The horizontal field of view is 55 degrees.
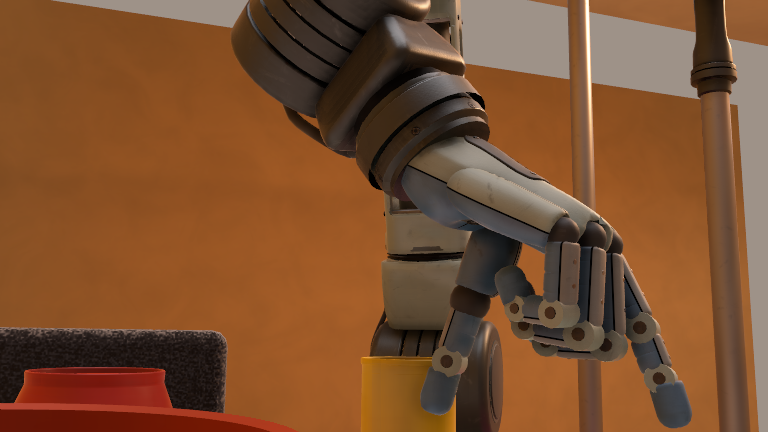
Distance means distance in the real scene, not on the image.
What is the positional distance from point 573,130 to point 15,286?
3.620 m

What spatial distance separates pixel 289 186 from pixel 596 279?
441.2cm

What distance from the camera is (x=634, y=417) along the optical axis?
527.2 cm

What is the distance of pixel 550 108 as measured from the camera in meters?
5.411

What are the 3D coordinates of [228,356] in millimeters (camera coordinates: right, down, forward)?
(-926, 836, 4358)

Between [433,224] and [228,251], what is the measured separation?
3.831 meters

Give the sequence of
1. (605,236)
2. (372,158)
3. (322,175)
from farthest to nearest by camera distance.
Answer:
(322,175) > (372,158) > (605,236)

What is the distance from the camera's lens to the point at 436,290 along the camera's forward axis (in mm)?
758

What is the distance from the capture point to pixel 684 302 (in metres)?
5.575

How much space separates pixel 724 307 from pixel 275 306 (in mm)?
3841

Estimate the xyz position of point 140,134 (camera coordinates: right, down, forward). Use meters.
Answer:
(-1.453, -0.486, 4.369)

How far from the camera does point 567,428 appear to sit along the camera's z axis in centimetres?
507.2

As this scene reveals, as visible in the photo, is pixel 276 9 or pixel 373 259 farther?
pixel 373 259

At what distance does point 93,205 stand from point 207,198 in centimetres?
64.6

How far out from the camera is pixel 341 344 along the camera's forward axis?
4.606 m

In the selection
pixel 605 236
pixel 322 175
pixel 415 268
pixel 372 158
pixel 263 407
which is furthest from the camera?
pixel 322 175

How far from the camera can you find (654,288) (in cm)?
549.8

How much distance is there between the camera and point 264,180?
15.055 feet

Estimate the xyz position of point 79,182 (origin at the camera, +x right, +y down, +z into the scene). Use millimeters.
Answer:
(-1752, -193, 4213)

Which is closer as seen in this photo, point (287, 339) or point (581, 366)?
point (581, 366)

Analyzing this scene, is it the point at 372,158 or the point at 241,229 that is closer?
the point at 372,158

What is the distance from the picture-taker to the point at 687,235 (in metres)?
5.679

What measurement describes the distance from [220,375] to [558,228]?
897mm
